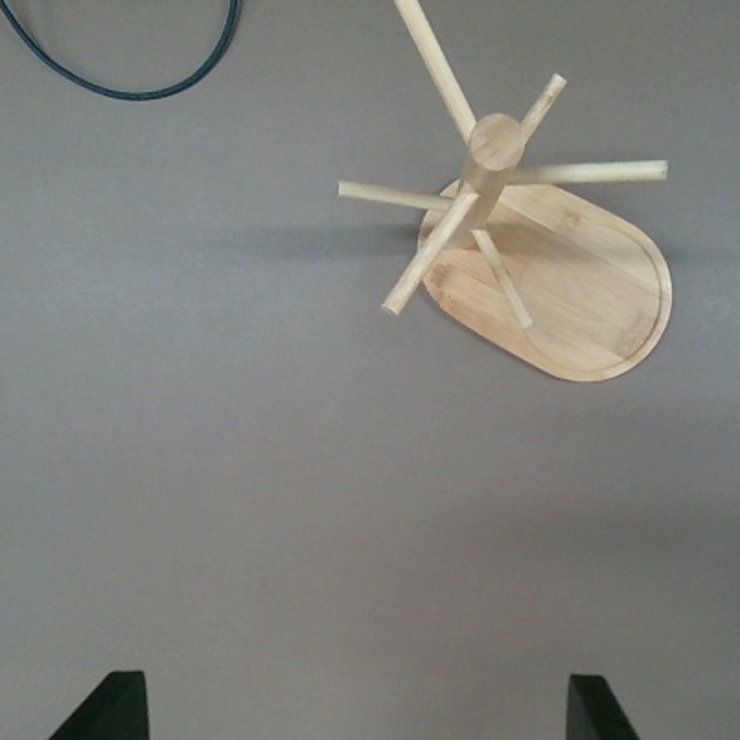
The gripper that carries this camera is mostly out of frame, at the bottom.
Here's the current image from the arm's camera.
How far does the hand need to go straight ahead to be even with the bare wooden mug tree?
Approximately 16 cm.
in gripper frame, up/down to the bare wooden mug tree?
Move 18 cm up.
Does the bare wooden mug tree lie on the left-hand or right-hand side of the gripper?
right
